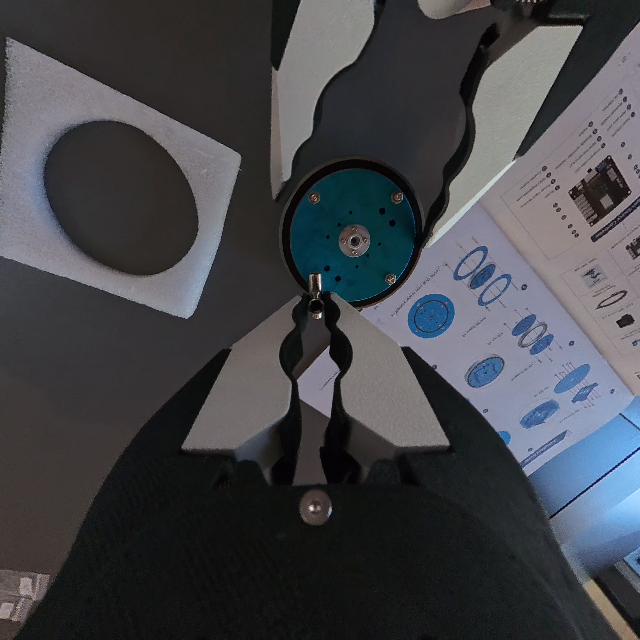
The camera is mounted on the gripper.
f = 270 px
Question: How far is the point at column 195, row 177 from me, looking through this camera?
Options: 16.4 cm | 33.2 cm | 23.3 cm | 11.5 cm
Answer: 16.4 cm

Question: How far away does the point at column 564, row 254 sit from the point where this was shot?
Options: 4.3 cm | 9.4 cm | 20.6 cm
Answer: 20.6 cm

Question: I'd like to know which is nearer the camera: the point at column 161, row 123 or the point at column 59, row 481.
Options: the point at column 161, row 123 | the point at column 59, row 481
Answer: the point at column 161, row 123

